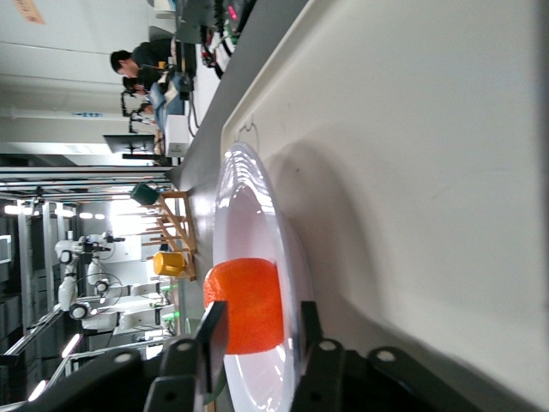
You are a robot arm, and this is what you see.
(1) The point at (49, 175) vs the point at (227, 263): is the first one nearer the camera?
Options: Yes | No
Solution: No
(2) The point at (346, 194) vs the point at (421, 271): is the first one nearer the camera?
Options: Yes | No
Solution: No
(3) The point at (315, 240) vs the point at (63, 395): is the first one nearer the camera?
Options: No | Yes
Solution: No
